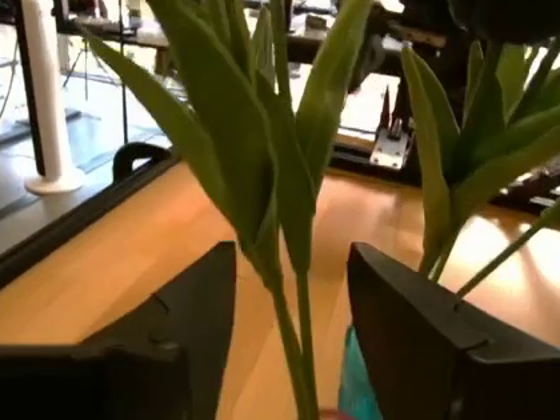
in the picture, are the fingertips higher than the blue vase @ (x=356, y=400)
yes

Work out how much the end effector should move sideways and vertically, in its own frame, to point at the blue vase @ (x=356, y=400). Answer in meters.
right by 0.056 meters; down by 0.174 meters

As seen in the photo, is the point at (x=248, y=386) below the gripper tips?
yes

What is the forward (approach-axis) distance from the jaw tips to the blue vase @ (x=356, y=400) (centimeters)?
about 12.1 centimeters

